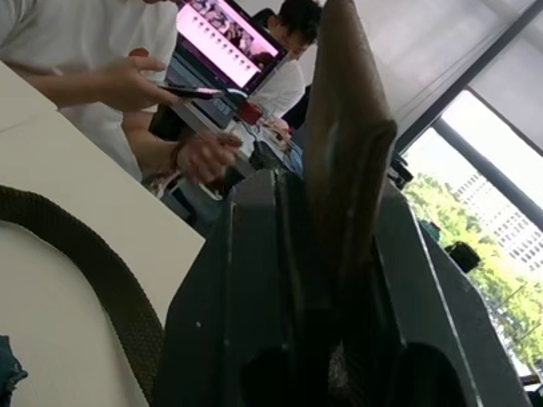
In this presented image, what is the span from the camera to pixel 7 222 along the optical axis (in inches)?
14.43

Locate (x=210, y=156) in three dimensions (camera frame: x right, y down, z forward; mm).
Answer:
(-102, -78, 877)

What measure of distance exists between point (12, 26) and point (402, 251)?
86.9 cm

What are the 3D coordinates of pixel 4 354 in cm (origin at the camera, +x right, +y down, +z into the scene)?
(-12.9, 7.2, 26.0)

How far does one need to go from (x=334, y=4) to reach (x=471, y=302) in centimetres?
4.5

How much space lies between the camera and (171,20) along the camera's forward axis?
3.132 feet

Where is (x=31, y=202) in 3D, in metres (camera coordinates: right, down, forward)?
(-0.169, -0.001, 0.372)

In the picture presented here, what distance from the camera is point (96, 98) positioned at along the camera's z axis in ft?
2.582

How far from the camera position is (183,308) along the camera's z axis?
0.067 meters

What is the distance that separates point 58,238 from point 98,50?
1.895 feet

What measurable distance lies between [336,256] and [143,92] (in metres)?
0.767

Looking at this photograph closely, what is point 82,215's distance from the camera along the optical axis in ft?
1.454

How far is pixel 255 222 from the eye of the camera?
7.1cm

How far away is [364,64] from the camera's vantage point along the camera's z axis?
0.064m

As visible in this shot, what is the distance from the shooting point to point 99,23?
851 millimetres

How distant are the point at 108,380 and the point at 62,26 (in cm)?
67.9

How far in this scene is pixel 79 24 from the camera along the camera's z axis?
0.835 m
